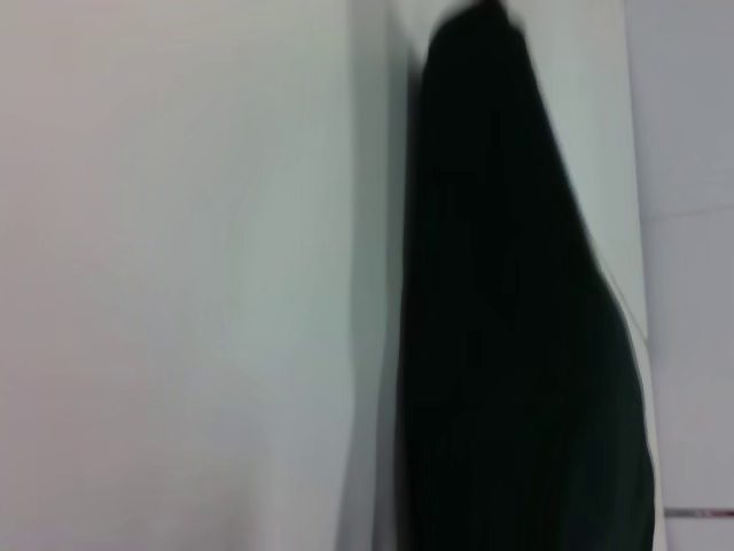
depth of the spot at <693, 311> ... 891 mm.
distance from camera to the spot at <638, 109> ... 1040 mm.
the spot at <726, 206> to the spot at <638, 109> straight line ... 210 mm.
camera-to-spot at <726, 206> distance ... 915 mm.
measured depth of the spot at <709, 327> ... 873 mm.
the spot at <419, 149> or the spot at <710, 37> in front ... The spot at <419, 149>.
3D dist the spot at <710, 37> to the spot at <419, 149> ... 879 mm.
